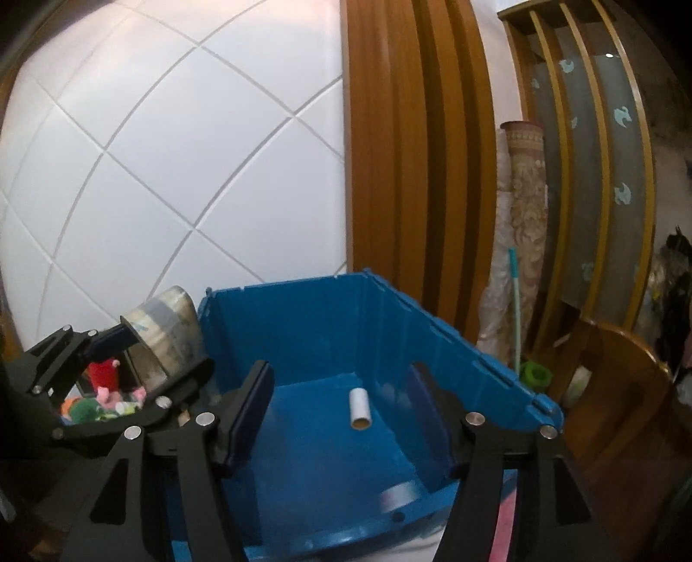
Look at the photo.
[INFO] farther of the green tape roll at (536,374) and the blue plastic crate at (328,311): The green tape roll
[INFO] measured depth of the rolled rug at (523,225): 0.786 m
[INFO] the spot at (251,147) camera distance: 0.615 m
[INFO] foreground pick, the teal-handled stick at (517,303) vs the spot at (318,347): The spot at (318,347)
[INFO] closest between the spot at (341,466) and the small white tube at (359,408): The spot at (341,466)
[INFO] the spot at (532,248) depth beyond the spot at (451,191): 0.142 m
